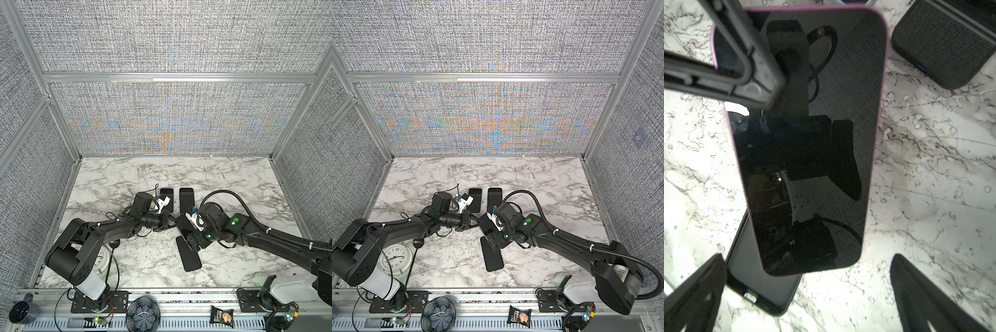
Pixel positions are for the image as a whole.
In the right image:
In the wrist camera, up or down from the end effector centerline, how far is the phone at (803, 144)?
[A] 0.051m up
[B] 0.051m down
A
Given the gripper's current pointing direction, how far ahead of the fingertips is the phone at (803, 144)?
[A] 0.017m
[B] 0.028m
B
